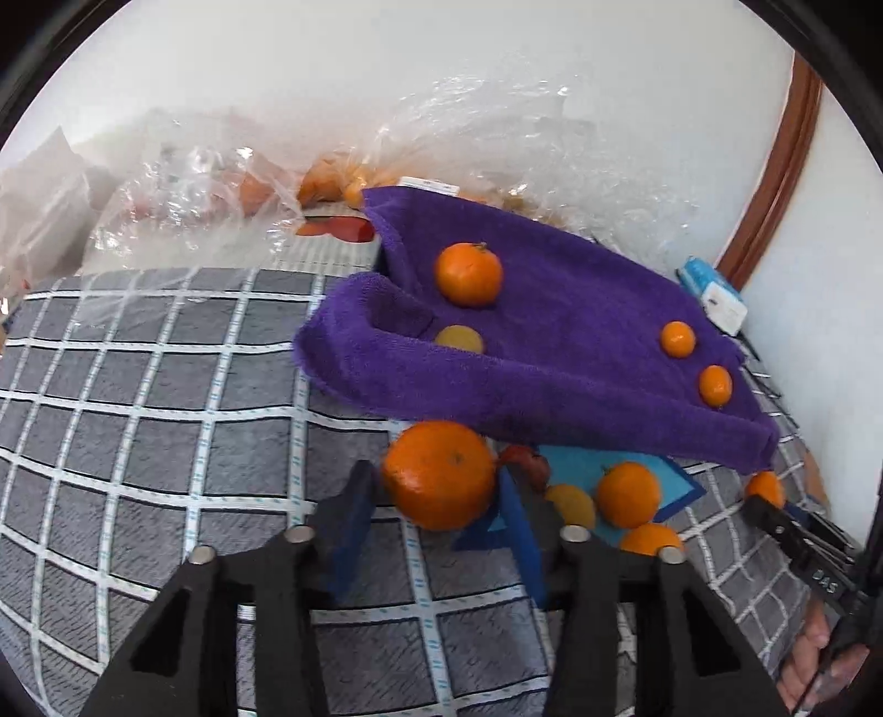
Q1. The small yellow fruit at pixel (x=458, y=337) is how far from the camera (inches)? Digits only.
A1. 6.2

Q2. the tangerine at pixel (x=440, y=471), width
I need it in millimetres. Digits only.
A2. 37

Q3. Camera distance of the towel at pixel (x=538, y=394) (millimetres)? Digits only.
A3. 137

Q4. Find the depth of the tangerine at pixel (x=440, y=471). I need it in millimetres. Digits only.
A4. 105

